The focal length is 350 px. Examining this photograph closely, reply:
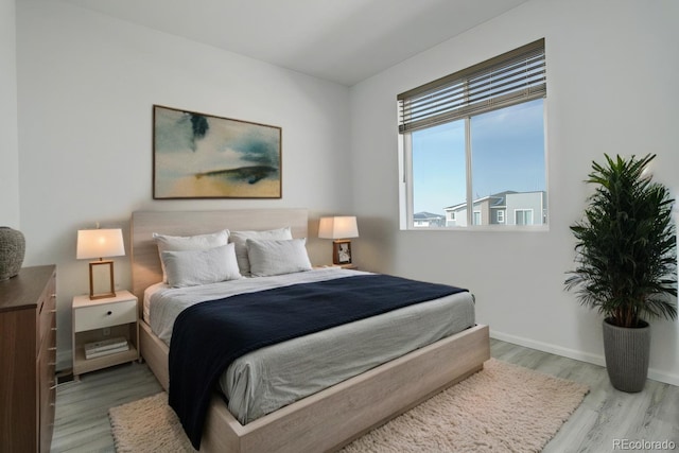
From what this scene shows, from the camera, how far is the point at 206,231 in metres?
3.41

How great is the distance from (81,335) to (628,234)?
4064mm

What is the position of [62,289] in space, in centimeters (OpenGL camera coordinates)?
(-223, -50, -281)

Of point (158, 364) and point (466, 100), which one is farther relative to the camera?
point (466, 100)

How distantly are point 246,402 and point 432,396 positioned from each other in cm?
128

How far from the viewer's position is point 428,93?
390cm

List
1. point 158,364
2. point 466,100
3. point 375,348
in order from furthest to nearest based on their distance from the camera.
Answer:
point 466,100 > point 158,364 > point 375,348

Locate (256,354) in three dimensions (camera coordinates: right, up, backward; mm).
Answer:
(-363, -559, -1528)

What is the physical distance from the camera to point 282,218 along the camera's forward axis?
3.96m

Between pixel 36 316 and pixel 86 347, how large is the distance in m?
1.85

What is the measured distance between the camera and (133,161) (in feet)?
10.3

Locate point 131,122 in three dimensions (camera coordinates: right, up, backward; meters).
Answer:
(-1.85, 0.92, -3.11)

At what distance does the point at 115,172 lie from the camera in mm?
3043

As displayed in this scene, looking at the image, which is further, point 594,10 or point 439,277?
point 439,277

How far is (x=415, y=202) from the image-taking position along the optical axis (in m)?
4.21

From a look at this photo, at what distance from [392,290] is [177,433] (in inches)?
60.6

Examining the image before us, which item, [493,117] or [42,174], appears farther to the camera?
[493,117]

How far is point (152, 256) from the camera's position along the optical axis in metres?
3.11

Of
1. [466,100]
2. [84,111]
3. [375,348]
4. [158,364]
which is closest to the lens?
[375,348]

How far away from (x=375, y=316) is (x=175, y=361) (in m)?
1.14

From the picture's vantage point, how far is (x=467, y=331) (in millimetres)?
2424

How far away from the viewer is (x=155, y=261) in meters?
3.12

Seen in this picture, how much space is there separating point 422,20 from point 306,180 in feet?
6.84
